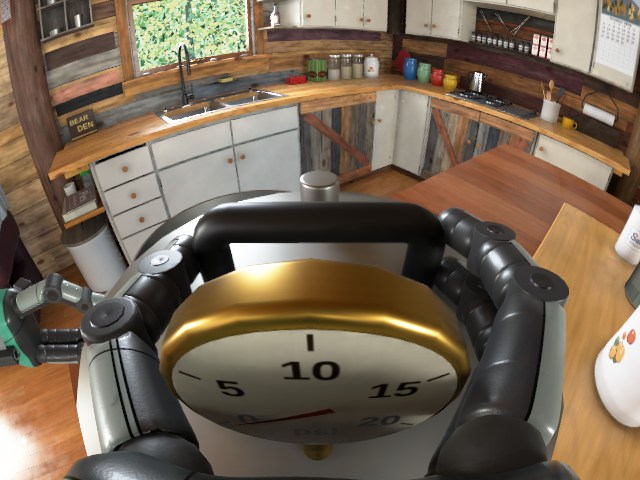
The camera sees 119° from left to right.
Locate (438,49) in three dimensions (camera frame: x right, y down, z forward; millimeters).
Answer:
(1206, -1939, 2565)

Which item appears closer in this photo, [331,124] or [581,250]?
[581,250]

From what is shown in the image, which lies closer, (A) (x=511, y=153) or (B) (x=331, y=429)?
(B) (x=331, y=429)

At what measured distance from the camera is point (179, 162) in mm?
1651

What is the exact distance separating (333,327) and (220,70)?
8.190 ft

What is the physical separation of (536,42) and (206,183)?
278.7 centimetres

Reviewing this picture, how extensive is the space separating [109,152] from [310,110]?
1.35 metres

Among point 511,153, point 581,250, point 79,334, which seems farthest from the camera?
point 511,153

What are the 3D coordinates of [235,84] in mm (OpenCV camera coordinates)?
(-674, -1240, 2183)

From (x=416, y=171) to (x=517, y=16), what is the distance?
1.81 metres

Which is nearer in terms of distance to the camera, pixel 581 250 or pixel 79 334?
pixel 79 334

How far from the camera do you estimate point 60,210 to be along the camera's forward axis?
5.131 feet

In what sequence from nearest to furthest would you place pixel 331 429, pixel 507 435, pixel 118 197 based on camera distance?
pixel 507 435
pixel 331 429
pixel 118 197

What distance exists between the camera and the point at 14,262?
1441mm

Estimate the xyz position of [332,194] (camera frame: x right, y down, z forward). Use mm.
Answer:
(7, -26, 178)

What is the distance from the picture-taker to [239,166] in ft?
6.29

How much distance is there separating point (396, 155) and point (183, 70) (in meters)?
2.08

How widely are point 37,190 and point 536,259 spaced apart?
268.0 centimetres

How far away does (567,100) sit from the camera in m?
1.81

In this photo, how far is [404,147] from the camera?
2785 mm

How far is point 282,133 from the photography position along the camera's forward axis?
2.00 metres

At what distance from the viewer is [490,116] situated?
1.96 metres

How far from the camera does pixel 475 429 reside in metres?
0.04
